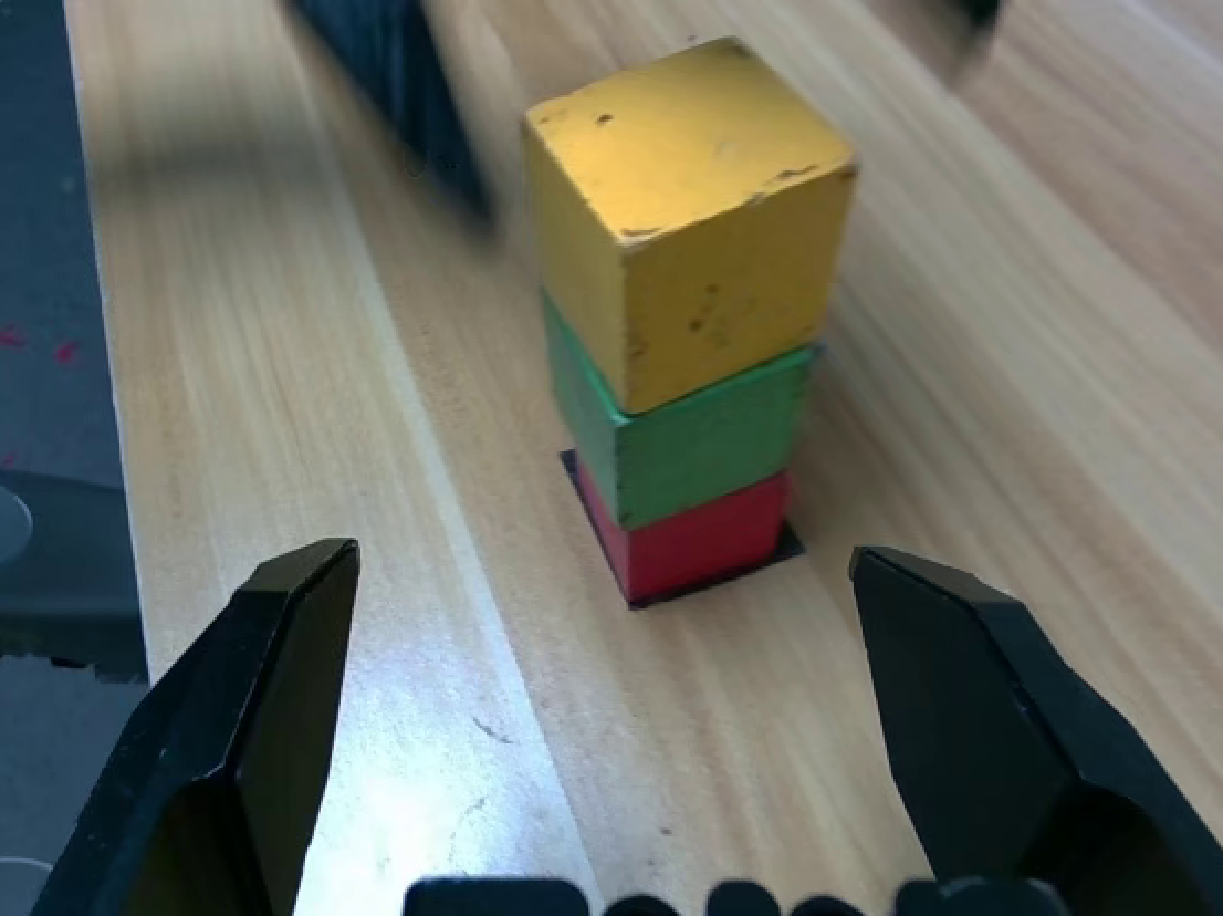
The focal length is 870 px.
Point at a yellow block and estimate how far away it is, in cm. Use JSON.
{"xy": [688, 186], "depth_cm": 12.9}
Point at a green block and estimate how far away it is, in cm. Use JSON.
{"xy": [708, 443], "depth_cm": 17.2}
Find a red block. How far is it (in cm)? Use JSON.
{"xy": [724, 536], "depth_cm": 20.5}
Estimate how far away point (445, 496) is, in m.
0.245
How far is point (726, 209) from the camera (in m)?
0.126
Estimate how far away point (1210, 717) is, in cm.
19.4
